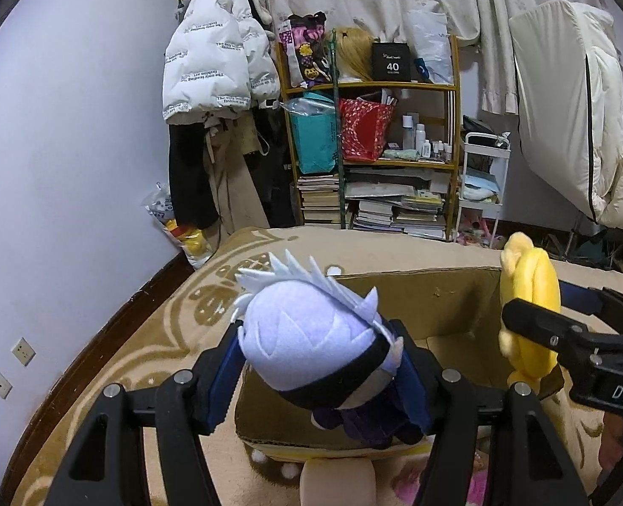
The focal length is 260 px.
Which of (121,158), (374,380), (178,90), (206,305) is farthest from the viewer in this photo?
(121,158)

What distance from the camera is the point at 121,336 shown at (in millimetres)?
900

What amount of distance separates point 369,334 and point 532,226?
1584 millimetres

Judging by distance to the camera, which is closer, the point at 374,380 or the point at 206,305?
the point at 374,380

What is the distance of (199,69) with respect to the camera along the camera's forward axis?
23.78 inches

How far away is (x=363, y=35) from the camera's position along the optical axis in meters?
0.75

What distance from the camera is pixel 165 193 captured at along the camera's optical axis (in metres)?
1.01

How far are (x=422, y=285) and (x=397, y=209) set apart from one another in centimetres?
95.0

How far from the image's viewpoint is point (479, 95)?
864 millimetres

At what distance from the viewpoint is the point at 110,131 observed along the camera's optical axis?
751 mm

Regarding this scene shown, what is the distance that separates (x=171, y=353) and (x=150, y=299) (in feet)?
3.09

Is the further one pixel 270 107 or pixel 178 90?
pixel 270 107

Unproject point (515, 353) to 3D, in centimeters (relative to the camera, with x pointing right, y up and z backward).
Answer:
(12.0, -5.9, -11.1)

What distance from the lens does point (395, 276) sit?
0.23 m

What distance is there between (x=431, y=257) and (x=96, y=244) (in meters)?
1.14

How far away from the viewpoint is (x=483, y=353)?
0.785 feet

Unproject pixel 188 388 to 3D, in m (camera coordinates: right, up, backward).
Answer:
(-0.037, -0.041, -0.065)

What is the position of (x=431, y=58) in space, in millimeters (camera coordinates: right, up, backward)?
(439, 726, -691)

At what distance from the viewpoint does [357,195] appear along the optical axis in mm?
1080

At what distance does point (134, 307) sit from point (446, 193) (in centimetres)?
148.5

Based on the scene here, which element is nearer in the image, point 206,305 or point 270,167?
point 206,305

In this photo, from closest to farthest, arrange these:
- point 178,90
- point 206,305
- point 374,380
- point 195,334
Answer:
point 374,380 < point 195,334 < point 206,305 < point 178,90

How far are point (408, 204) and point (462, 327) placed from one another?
86.4cm
